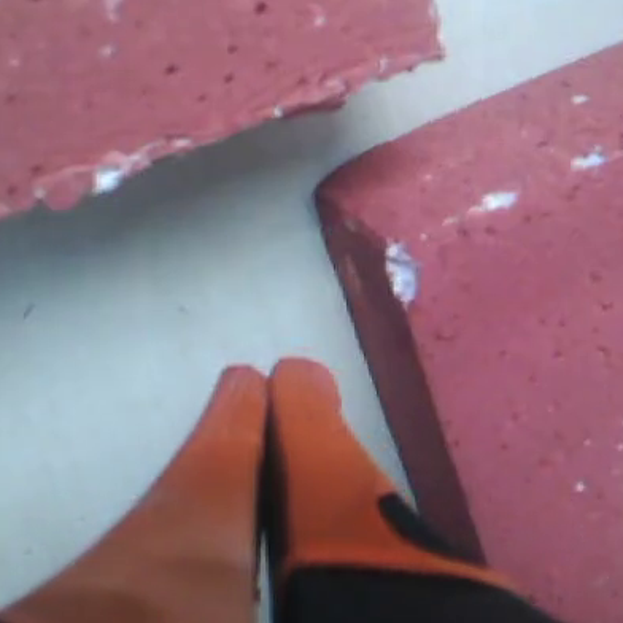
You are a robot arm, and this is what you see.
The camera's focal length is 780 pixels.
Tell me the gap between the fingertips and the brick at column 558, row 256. 56mm
